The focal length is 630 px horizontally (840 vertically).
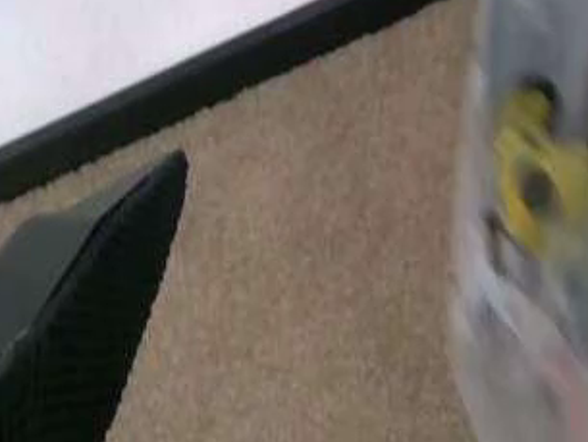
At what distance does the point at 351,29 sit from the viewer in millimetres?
579

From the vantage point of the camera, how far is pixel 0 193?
61.9 centimetres

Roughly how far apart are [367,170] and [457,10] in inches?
5.85

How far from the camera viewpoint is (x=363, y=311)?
49.7 cm

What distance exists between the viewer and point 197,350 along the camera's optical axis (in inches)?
20.36

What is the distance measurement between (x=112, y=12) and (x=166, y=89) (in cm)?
8.4

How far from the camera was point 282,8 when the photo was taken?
55.2cm

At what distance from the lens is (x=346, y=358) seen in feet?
1.600

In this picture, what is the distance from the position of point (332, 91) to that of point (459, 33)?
0.124 metres

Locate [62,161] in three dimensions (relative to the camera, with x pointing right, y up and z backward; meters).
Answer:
(-0.210, 0.042, -0.610)

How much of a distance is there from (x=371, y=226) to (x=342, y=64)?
0.426ft

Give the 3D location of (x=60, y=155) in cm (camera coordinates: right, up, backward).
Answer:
(-21.1, 4.6, -60.6)

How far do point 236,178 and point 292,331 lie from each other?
0.123 m

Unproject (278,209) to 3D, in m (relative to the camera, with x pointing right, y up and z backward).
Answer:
(-0.012, 0.008, -0.547)

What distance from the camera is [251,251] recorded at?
0.538 m

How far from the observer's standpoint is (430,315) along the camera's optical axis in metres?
0.482

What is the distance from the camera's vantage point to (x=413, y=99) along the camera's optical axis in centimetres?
54.9

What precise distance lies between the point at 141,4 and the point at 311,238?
0.642 feet
